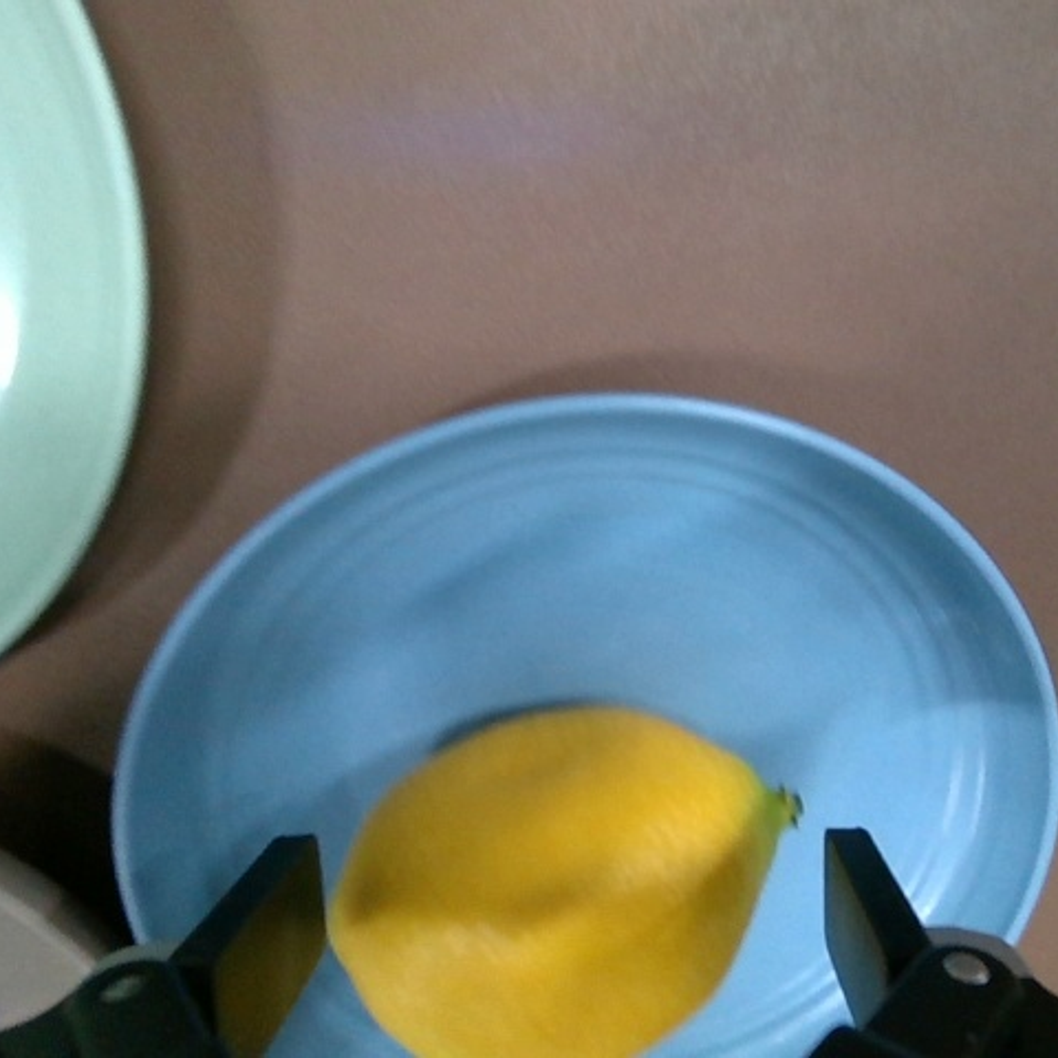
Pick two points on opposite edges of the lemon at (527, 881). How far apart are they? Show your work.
Real size ≈ 7.7 cm
Opposite edges: (371, 816), (729, 967)
Apparent size = sqrt((729 - 371)^2 + (967 - 816)^2) = 389 px
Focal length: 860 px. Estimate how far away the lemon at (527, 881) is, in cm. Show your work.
Distance = focal length * real size / apparent size = 860 * 7.7 / 389 = 17.0 cm
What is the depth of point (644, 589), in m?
0.183
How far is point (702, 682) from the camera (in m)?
0.193
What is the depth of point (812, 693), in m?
0.195
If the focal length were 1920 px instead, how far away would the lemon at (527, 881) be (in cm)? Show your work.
Distance = focal length * real size / apparent size = 1920 * 7.7 / 389 = 38.0 cm
